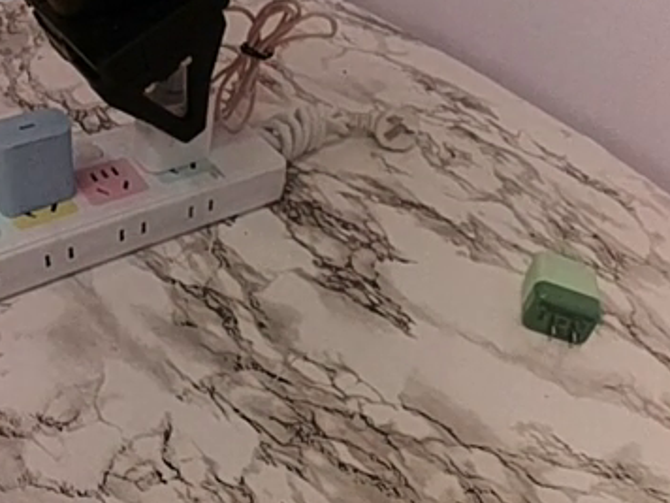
For this image, determine the depth of the spot at pixel (654,164). Measure in inches. Just the number. -> 21.0
depth from camera for the spot at pixel (211,0)
Measure in inches. Just the number. -> 10.0
Between the spot at pixel (283,464) and the spot at pixel (567,358), how much farther out is the latter? Measure in inches. Just the number. -> 3.1
How far away from the viewer does the spot at pixel (283,341) sit? Measure in inches. Just the number. -> 12.4
